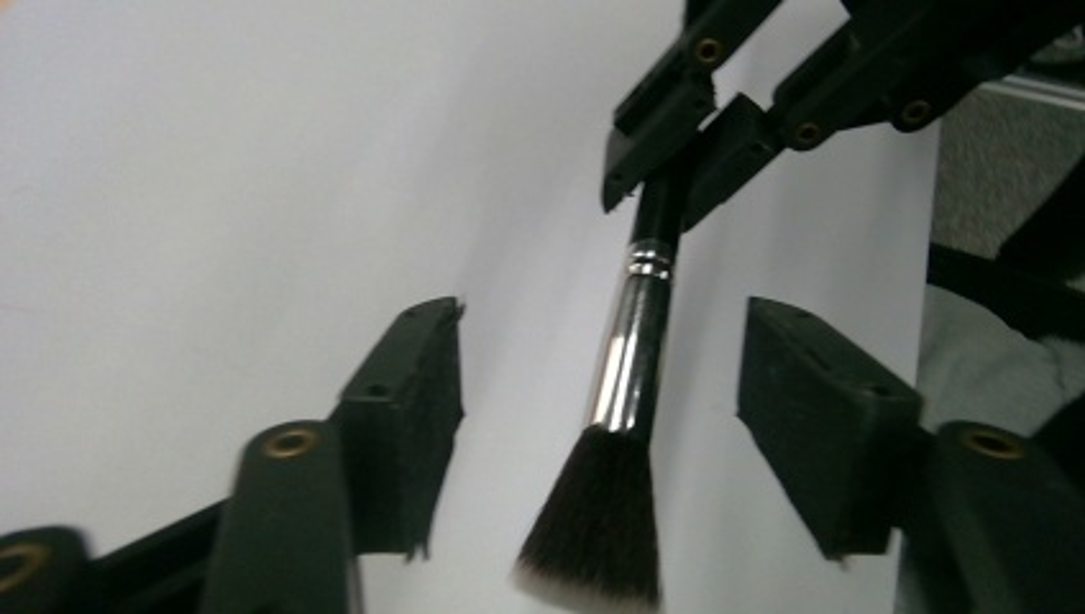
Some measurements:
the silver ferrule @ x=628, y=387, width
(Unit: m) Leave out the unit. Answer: 0.011
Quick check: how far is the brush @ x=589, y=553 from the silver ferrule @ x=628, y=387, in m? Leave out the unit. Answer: 0.031
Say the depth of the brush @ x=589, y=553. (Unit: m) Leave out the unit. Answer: 0.090
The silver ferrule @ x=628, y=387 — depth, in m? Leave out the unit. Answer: 0.107
